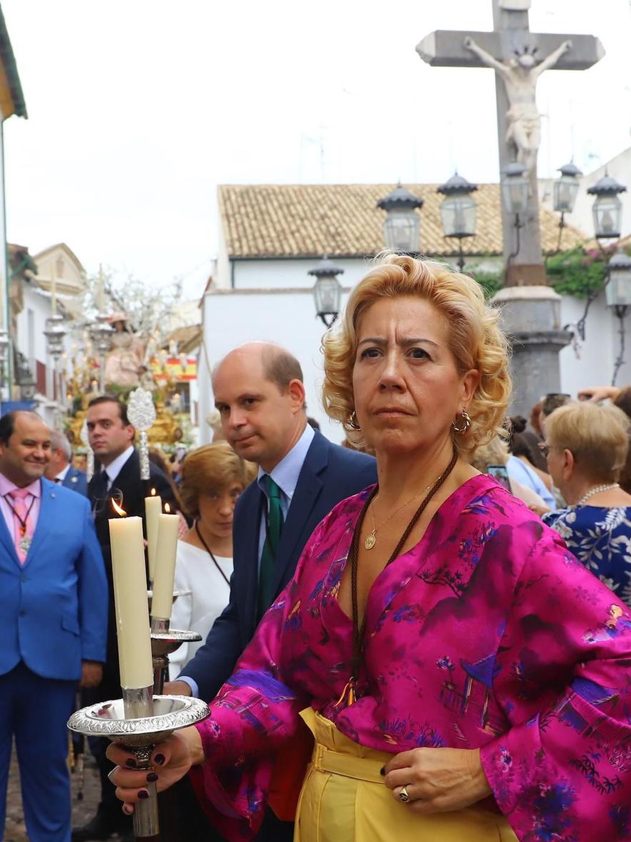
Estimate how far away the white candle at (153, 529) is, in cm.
243.2
